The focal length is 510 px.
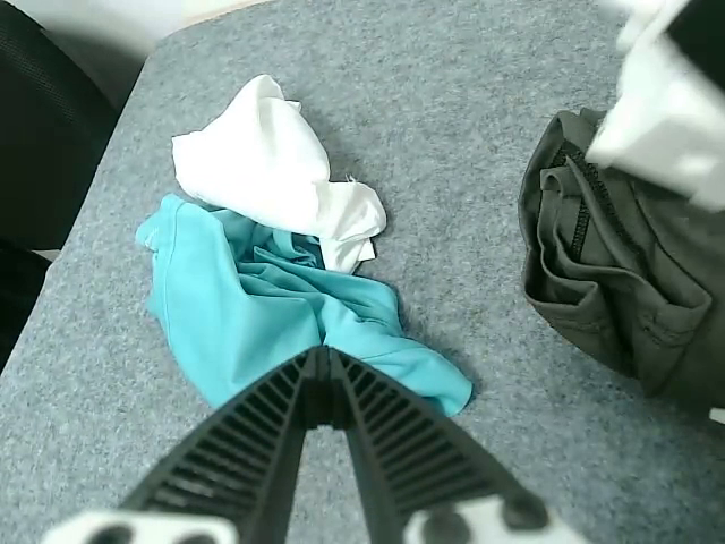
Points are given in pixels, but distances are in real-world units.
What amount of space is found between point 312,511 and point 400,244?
0.167 metres

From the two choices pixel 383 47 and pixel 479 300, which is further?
pixel 383 47

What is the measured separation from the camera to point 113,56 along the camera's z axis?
686 mm

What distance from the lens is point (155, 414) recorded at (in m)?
0.352

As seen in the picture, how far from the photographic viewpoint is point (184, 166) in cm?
40.3

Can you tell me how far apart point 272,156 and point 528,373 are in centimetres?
20.8

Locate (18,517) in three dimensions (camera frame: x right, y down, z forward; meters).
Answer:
(-0.243, 0.172, 0.360)

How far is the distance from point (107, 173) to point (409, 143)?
318 mm

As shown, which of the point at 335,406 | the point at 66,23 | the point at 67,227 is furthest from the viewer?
the point at 67,227

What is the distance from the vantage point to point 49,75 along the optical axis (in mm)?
554

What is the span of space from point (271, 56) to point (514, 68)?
0.239 meters

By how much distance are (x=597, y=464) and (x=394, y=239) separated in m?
0.172

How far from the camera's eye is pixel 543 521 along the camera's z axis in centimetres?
7.5

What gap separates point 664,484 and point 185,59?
1.829ft

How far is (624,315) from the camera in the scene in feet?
0.761

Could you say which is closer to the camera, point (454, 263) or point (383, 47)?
point (454, 263)

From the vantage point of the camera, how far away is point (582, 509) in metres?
0.232

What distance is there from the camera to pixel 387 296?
309 mm

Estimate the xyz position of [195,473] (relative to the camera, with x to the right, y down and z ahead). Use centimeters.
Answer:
(-2.8, 3.4, 8.7)

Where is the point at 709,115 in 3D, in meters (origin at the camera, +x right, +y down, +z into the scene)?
(0.080, -0.036, 0.117)

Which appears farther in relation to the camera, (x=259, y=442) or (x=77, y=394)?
(x=77, y=394)

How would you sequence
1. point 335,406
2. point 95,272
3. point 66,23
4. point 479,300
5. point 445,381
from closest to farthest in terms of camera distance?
1. point 335,406
2. point 445,381
3. point 479,300
4. point 95,272
5. point 66,23

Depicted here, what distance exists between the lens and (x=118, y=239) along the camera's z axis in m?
0.453
